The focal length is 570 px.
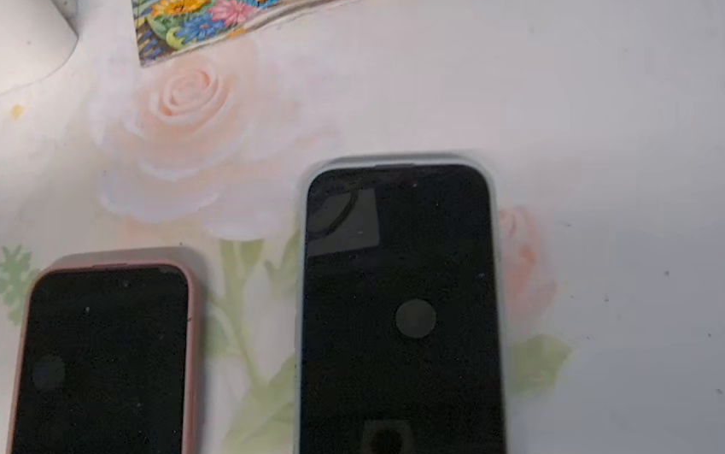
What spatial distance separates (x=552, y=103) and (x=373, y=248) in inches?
3.72

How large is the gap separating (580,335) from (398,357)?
0.214ft

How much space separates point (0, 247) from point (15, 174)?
0.034m

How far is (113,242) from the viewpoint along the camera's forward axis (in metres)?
0.239

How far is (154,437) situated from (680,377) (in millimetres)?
187

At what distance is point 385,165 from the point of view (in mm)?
239

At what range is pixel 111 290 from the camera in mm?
223

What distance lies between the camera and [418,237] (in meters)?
0.228

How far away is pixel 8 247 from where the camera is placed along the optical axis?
0.239 meters

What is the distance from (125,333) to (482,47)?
188 millimetres

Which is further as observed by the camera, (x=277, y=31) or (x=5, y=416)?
(x=277, y=31)

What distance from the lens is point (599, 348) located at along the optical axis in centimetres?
22.2

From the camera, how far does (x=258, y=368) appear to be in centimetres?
22.1

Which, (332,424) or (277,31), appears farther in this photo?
(277,31)

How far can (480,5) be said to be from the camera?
0.891 ft

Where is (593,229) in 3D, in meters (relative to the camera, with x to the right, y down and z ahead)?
(0.084, 0.002, 0.236)

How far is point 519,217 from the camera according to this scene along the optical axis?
0.781 feet

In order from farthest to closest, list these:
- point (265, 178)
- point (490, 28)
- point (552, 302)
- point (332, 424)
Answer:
point (490, 28), point (265, 178), point (552, 302), point (332, 424)

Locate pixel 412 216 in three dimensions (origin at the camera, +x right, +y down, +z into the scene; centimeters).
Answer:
(1.7, -0.3, 23.1)

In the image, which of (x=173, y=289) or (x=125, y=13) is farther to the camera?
(x=125, y=13)

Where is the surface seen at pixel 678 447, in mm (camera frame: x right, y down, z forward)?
(102, 69, 211)

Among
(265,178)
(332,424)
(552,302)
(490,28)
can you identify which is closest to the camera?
(332,424)

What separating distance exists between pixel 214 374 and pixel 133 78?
140 millimetres
